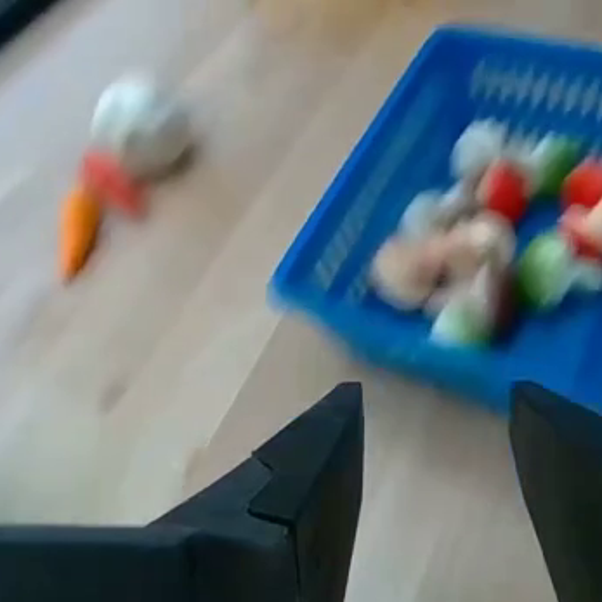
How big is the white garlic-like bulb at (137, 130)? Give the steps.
Physical size ≈ 4.2 cm
Endpoints: (117, 156), (169, 91)
Size in the image = √((169 - 117)² + (156 - 91)²) = 83 px
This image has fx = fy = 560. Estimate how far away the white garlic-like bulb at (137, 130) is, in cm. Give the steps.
Depth = focal length × physical size / size in the image = 560 × 4.2 / 83 = 28.3 cm
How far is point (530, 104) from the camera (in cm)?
24.9
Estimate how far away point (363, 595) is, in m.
0.18
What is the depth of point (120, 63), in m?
0.36
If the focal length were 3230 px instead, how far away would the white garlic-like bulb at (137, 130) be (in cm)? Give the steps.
Depth = focal length × physical size / size in the image = 3230 × 4.2 / 83 = 163.4 cm
